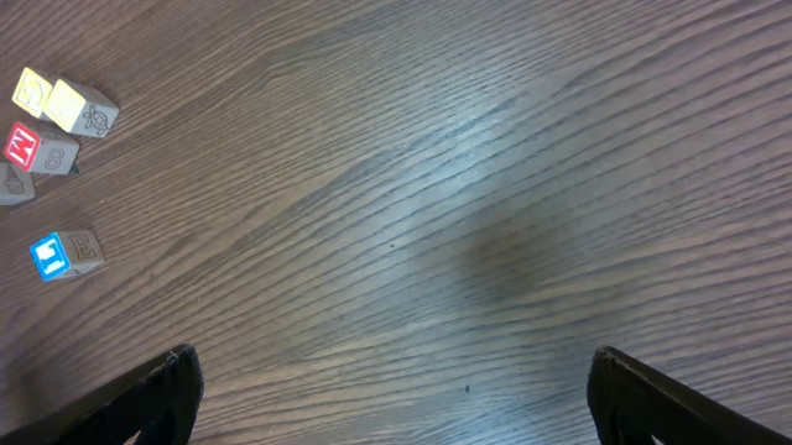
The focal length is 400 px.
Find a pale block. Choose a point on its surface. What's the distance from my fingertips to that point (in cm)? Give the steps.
Where the fingertips would meet: pixel (391, 368), depth ~ 9.5 cm
Pale block: pixel (81, 110), depth ~ 29.8 cm
Forward = object depth - fingertip depth = 29.8 - 9.5 = 20.3 cm
Right of the fingertips ~ -23.4 cm
Down from the fingertips ~ -11.8 cm
Straight-line distance = sqrt(forward**2 + right**2 + down**2) = sqrt(20.3**2 + (-23.4)**2 + (-11.8)**2) = 33.1 cm
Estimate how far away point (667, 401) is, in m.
0.068
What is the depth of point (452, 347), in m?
0.277
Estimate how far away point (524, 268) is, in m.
0.264
